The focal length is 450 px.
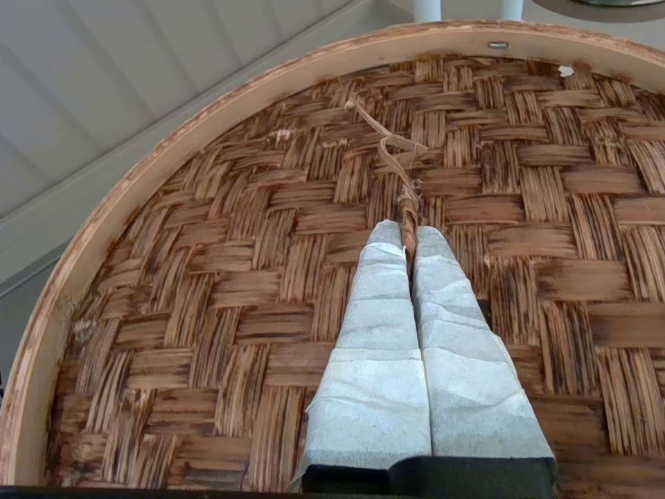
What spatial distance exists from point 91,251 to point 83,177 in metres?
0.332

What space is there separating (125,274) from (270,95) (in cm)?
10.7

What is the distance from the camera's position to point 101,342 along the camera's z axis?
165 mm

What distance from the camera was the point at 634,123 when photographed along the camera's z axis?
16.1cm

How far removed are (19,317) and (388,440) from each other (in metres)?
0.520

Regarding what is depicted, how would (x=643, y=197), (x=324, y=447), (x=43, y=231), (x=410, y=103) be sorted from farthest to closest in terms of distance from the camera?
(x=43, y=231) > (x=410, y=103) > (x=643, y=197) > (x=324, y=447)

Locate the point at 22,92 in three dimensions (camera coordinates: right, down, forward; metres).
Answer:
(-0.256, -0.130, 0.392)

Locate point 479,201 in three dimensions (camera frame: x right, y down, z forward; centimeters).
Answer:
(5.2, -1.7, 15.5)

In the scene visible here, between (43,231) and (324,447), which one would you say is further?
(43,231)

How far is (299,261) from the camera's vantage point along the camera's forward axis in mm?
160

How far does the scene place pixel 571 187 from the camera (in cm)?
15.0

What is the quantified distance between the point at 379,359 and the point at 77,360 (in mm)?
126

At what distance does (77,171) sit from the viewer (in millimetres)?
463

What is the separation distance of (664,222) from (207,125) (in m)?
0.189

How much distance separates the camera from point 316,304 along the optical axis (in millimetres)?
148

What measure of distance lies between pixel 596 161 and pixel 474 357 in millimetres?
110

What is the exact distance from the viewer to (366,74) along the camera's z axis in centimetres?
21.7

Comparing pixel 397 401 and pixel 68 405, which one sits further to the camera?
pixel 68 405

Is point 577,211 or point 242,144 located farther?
point 242,144

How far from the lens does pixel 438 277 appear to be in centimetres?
10.8

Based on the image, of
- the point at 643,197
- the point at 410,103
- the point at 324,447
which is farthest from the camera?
the point at 410,103

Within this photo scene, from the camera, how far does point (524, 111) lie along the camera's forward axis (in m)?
0.177

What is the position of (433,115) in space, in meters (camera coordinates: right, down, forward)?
(0.043, -0.056, 0.186)
